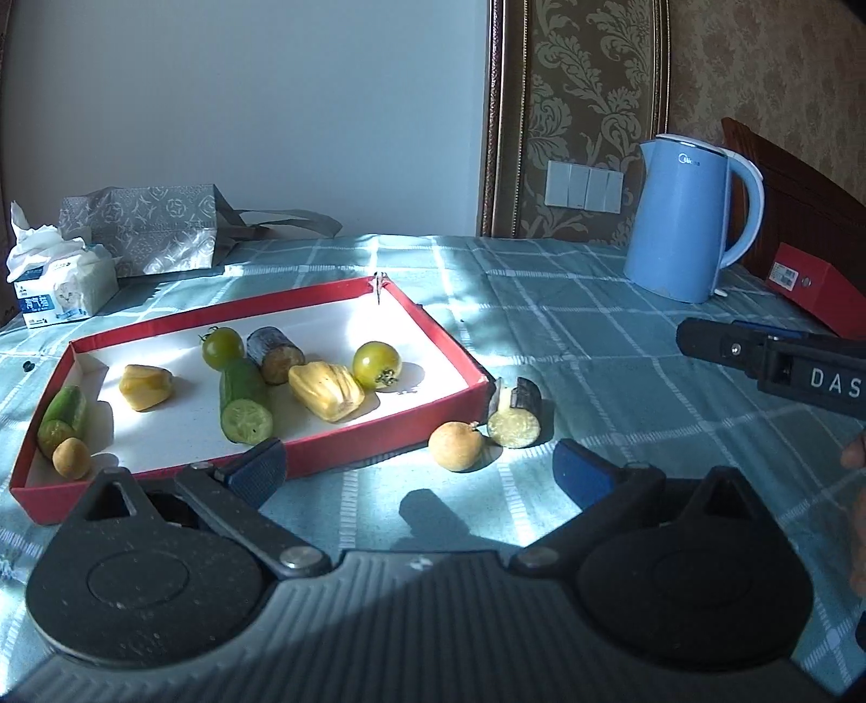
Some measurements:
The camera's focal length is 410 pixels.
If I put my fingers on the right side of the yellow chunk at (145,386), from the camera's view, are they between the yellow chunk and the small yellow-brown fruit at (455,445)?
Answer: Yes.
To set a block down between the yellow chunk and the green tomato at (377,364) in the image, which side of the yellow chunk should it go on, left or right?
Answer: Right.
